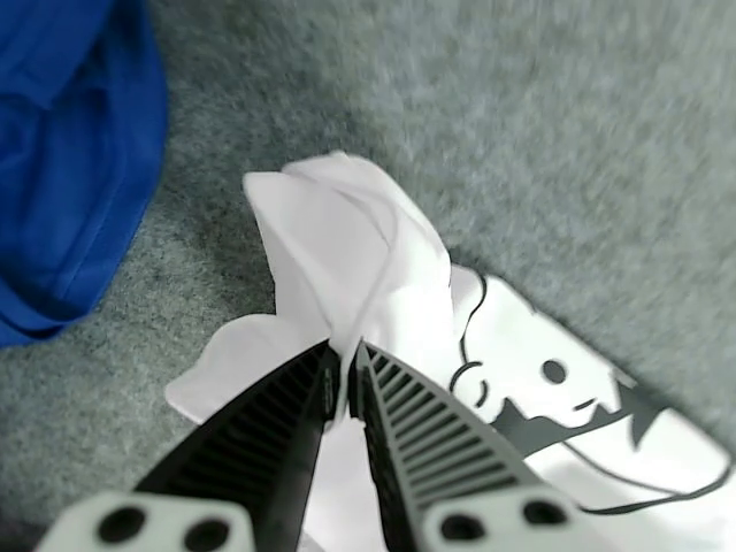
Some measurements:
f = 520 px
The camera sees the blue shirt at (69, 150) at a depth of 6.8 inches.
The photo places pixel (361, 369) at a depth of 4.8 inches.
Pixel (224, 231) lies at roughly 7.4 inches from the camera.
